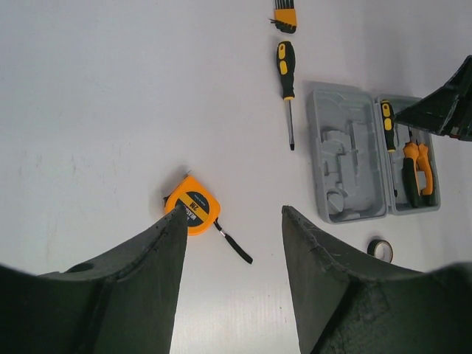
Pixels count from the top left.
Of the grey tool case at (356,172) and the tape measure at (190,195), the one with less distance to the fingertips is the tape measure.
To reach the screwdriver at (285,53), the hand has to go right.
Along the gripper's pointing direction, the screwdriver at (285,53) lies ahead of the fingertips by 314 millimeters.
